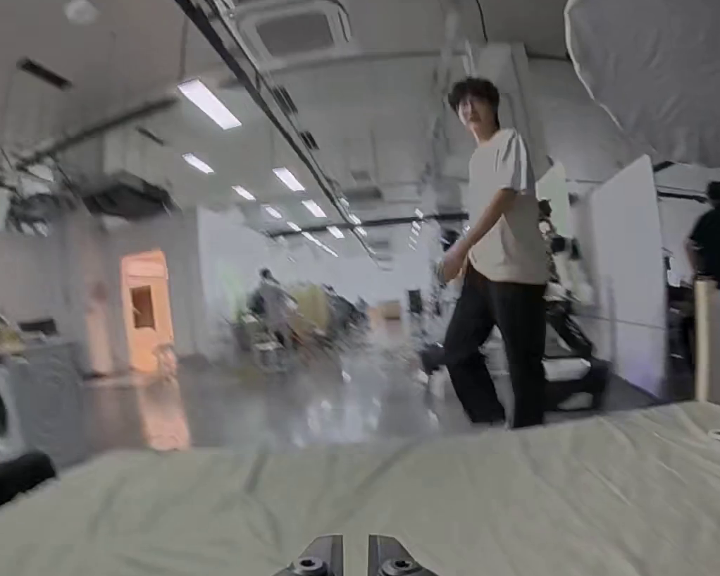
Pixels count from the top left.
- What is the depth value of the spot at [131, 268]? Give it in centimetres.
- roughly 663 centimetres
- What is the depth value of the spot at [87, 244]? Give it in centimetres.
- roughly 642 centimetres
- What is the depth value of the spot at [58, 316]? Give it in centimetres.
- roughly 601 centimetres
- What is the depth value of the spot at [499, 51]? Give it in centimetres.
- roughly 378 centimetres
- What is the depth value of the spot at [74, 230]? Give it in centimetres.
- roughly 636 centimetres
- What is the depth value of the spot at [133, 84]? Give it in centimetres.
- roughly 488 centimetres
